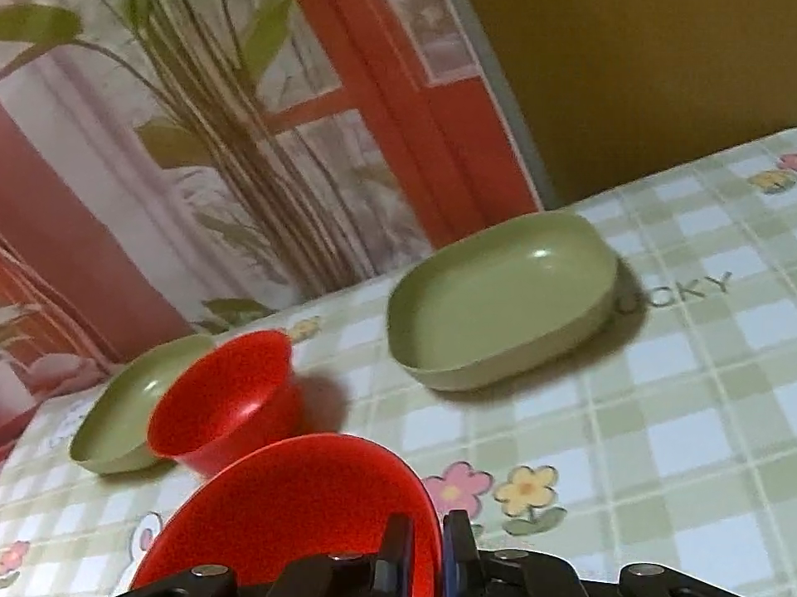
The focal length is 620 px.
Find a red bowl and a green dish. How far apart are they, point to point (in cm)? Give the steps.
Red bowl: pixel (221, 405), depth ≈ 44.1 cm
Green dish: pixel (498, 304), depth ≈ 40.8 cm
Gap across the image ≈ 20.9 cm
Depth gap = 44.1 − 40.8 = 3.3 cm
Straight-line distance = √(gap across the image² + depth gap²) = √(20.9² + 3.3²) = 21.2 cm
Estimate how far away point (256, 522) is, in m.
0.20
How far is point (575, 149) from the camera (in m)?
0.51
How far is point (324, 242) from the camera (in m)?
0.58
